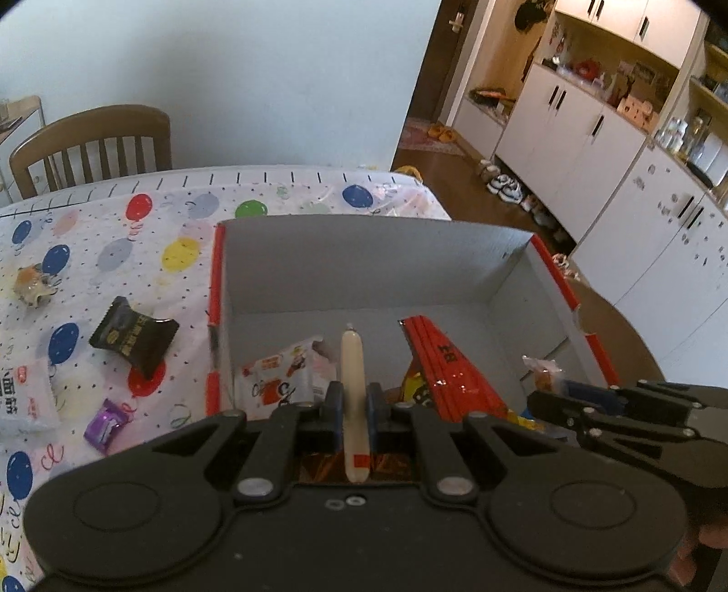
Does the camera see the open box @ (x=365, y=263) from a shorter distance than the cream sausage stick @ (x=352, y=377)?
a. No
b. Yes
a.
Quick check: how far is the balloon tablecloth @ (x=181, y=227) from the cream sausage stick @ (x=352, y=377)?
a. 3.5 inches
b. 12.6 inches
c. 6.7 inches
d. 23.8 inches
b.
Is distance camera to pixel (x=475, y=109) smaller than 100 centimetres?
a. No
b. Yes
a.
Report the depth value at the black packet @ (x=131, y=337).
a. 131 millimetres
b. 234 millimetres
b.
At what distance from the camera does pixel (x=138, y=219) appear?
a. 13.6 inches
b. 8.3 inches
a.
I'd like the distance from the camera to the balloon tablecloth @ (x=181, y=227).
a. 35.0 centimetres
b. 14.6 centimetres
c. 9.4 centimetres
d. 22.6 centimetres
a.
